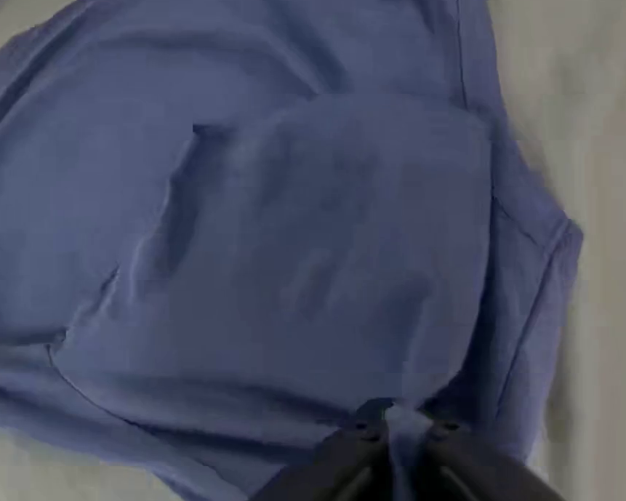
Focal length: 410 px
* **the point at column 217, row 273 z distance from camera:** 19.0 centimetres
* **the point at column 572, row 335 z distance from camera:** 12.5 centimetres
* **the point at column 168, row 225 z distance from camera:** 20.6 centimetres
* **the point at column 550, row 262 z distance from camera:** 13.2 centimetres
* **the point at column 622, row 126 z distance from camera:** 14.1 centimetres
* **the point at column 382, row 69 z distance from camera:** 19.1 centimetres
